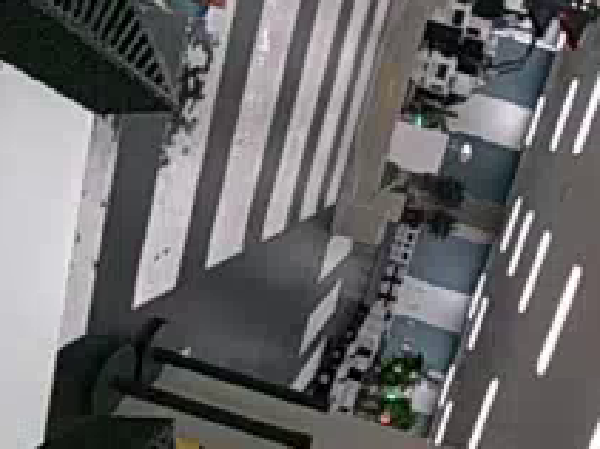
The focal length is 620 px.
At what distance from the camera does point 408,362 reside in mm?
10945

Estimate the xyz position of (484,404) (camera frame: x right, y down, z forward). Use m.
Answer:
(2.756, 2.696, 8.779)

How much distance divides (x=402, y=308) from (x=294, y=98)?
40.219 feet

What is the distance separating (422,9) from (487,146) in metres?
7.96

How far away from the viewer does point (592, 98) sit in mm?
8206

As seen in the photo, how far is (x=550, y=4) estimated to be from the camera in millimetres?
5891

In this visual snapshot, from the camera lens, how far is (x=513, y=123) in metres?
14.47

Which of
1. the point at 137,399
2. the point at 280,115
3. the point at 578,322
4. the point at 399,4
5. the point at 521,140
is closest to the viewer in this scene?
the point at 137,399

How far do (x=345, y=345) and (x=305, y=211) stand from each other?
18.614 feet

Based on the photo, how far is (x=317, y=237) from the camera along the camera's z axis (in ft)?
20.49

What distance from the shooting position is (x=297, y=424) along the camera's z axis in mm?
3094

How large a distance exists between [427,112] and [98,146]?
8.29 meters

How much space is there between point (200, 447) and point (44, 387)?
1.99m

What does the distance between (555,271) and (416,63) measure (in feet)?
12.05

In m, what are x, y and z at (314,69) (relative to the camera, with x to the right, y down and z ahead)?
(0.114, -1.047, 4.280)

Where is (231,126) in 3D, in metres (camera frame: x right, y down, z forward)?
(-0.322, -0.484, 3.186)

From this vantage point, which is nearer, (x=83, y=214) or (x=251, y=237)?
(x=83, y=214)

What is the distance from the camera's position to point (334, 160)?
19.160 ft

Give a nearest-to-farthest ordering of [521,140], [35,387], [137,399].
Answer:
[35,387] < [137,399] < [521,140]

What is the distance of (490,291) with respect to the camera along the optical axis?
481.23 inches

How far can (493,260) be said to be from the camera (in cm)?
1357.7

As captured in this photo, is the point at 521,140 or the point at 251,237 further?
the point at 521,140

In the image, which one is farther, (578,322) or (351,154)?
(351,154)
